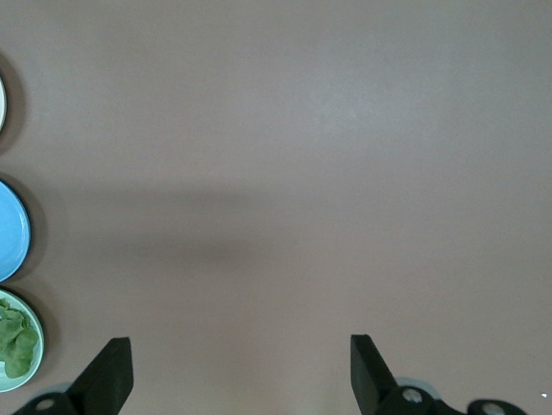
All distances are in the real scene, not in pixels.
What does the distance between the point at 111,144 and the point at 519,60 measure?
64.8 centimetres

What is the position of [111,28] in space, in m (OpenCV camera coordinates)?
(-0.255, -0.278, 0.564)

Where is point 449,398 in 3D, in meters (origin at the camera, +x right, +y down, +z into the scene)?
(0.312, 0.343, 0.672)

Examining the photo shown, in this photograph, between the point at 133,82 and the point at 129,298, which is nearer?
the point at 133,82

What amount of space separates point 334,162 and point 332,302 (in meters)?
0.24

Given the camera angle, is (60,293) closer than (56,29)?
No

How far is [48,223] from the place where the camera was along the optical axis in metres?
0.62

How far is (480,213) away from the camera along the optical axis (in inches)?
23.99

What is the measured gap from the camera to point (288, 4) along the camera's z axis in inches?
21.77

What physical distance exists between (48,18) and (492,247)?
2.629 ft

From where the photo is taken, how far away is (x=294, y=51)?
0.57 meters

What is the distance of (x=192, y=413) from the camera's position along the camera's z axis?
0.68m

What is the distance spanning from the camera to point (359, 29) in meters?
0.56

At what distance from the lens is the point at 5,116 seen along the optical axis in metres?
0.59

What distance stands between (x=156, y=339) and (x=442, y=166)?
0.57 meters

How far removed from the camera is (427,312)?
0.64 m

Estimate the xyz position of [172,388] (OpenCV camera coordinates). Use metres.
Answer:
(-0.190, 0.332, 0.675)

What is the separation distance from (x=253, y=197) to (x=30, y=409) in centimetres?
51.8

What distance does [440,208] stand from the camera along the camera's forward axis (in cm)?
61.1

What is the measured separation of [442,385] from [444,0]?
2.094ft
